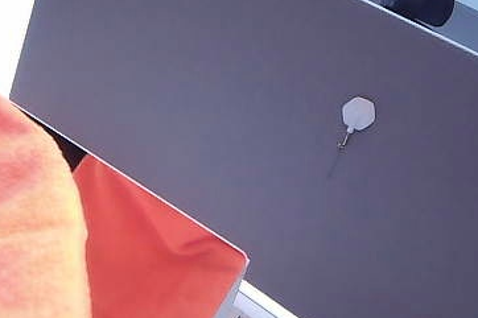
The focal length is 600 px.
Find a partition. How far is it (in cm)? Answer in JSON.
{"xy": [329, 185], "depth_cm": 61.1}
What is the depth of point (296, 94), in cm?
60.5
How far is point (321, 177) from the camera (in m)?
0.613
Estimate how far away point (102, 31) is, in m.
0.705
